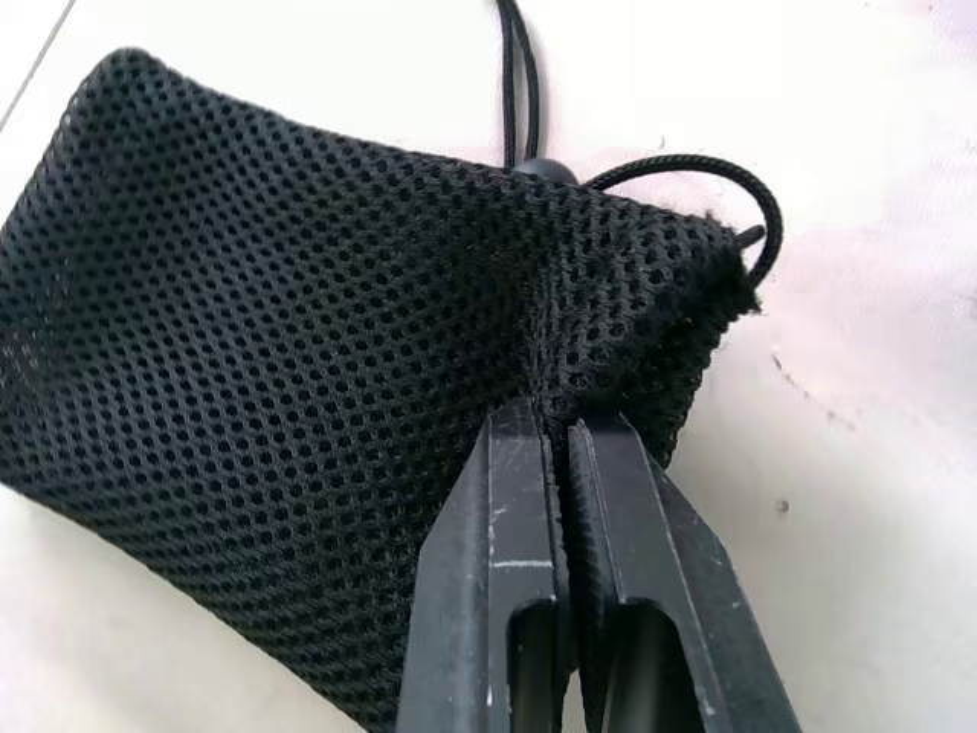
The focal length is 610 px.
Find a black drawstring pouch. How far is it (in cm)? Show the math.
Location: (306, 367)
Edges: (191, 595), (438, 156)
Apparent size = √((438 − 191)² + (595 − 156)²) = 504 px
Actual size ≈ 8.6 cm
Depth = focal length × actual size ÷ apparent size = 610 × 8.6 ÷ 504 = 10.4 cm
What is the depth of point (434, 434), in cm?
9.7
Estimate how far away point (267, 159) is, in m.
0.11
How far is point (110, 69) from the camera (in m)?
0.12
